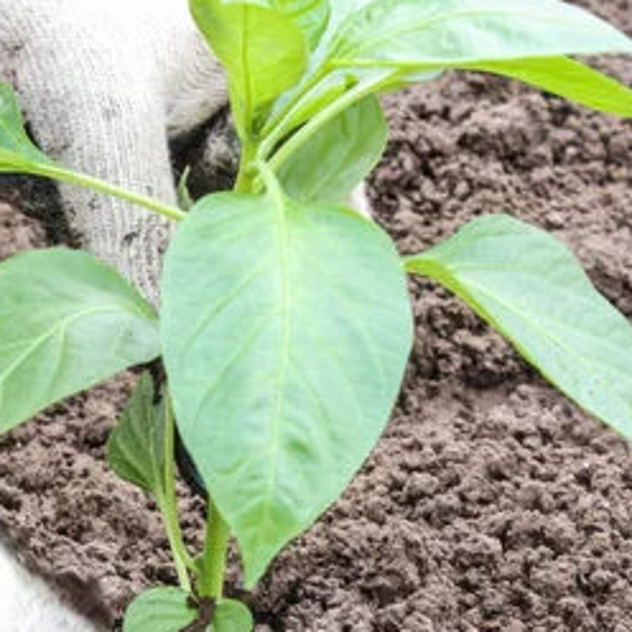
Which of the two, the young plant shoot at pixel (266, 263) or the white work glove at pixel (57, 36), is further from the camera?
The white work glove.

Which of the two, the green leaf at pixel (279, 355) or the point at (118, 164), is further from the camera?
The point at (118, 164).

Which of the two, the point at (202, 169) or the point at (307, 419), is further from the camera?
The point at (202, 169).

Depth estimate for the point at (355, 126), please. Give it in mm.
586 millimeters or so.

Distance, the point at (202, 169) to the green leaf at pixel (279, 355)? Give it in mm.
Around 205 millimeters, point to point.

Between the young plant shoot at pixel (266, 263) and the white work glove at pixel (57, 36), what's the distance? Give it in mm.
164 millimeters

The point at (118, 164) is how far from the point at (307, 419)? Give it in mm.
That's roughly 176 millimeters.

